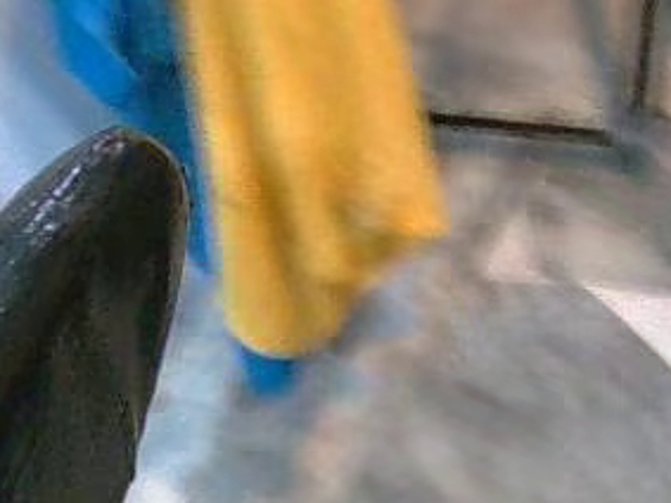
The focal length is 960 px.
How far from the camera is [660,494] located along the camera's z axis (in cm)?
83.4

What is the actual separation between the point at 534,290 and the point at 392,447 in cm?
22.7

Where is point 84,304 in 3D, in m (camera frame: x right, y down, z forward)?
(-0.018, 0.004, 0.074)

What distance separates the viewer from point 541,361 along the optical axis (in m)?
0.937

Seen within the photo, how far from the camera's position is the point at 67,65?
0.570 m

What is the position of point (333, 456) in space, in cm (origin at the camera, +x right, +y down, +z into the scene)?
(-0.1, 18.5, 90.1)

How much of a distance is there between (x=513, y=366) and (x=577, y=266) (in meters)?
0.142

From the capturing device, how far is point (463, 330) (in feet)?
3.192

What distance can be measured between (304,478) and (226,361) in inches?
6.10

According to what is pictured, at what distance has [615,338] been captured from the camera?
3.084 ft

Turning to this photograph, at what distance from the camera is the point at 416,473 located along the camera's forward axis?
87.9 centimetres

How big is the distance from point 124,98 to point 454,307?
0.505m

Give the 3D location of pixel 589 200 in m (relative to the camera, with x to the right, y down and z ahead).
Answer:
(0.285, -0.058, 1.069)

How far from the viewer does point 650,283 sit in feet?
3.201

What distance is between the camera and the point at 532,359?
37.02 inches

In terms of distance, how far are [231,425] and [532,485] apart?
0.935 ft

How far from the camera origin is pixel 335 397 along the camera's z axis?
0.943 m
